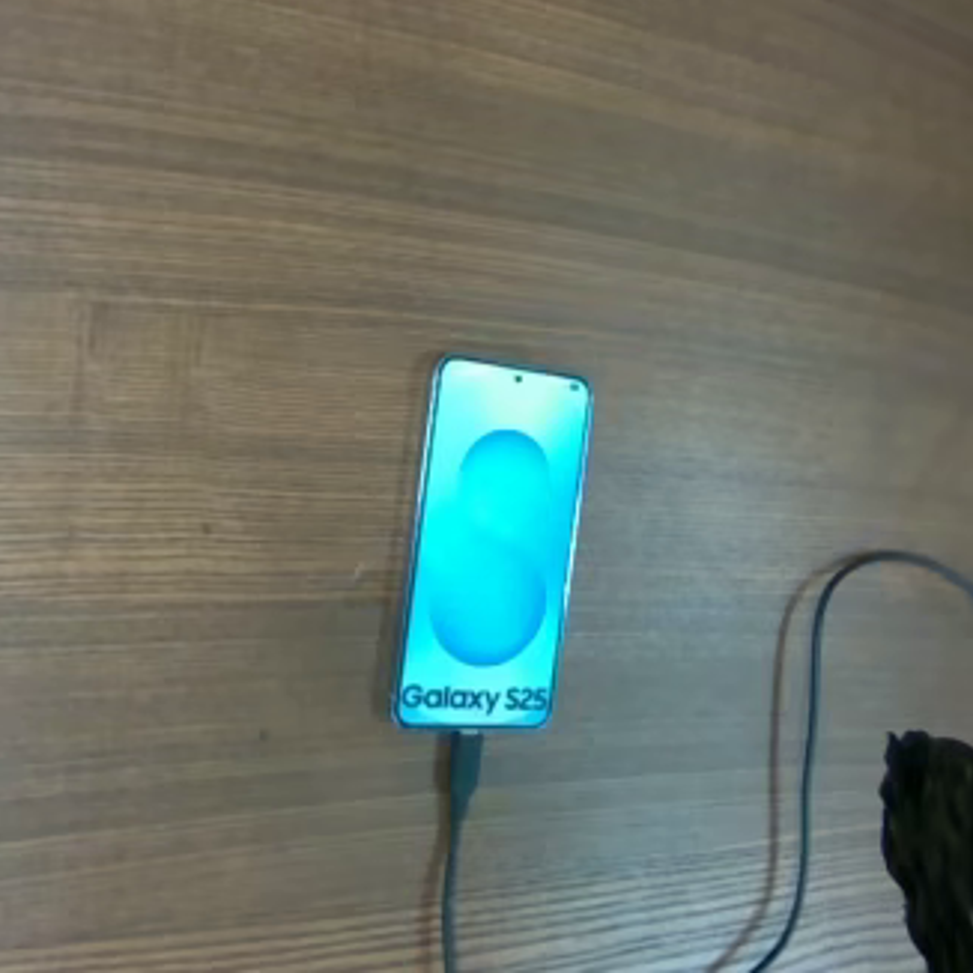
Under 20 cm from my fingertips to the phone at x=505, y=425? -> no
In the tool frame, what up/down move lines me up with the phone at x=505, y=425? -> 9.4 cm down
